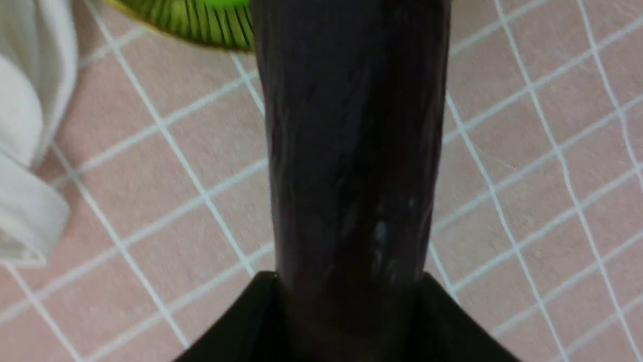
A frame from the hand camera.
Is the spot at (351, 41) or the spot at (148, 81) the nearer one? -> the spot at (351, 41)
Guess how far the dark purple eggplant at (351, 147) is from the lens. Answer in m. -> 0.076 m
What's the depth to the spot at (168, 173) in m? -> 0.245 m
The spot at (322, 189) — depth in m? -> 0.079 m
Give the 3D distance separating the dark purple eggplant at (351, 147) and the spot at (26, 105). Answer in m. -> 0.177 m
Depth to the spot at (26, 105), please. Answer in m. -> 0.200 m
Looking at this photo, what's the depth of the spot at (118, 176) in m? -> 0.240 m
I need the actual distance from the spot at (118, 176) to the spot at (322, 189), not the on-screen one. Answer in m. -> 0.188 m
